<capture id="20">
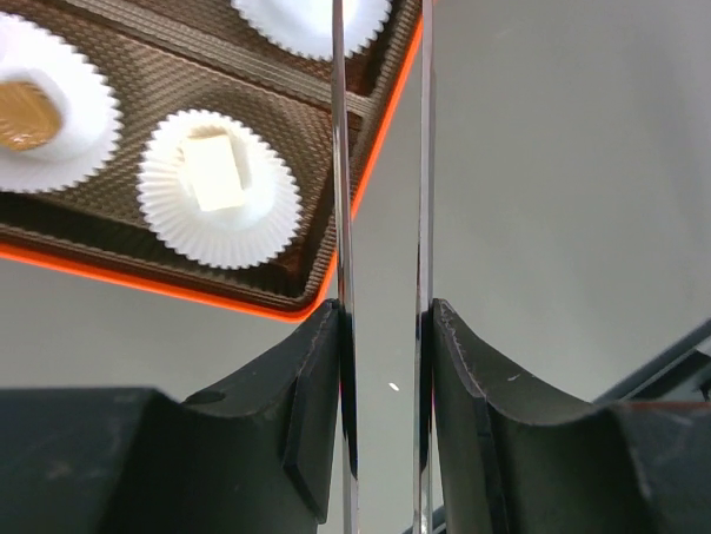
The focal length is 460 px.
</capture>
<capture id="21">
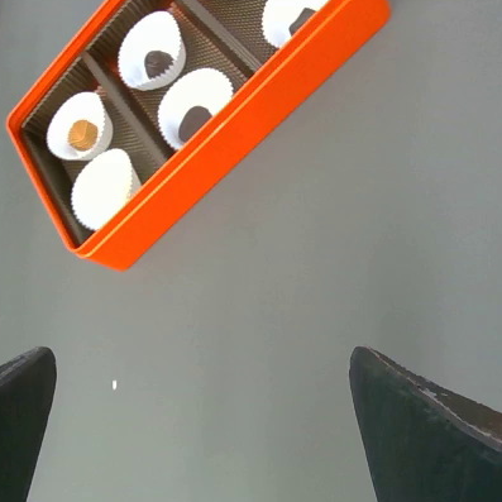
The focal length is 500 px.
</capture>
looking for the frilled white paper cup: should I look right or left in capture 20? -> Left.
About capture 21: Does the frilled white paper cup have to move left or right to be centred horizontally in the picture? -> Right.
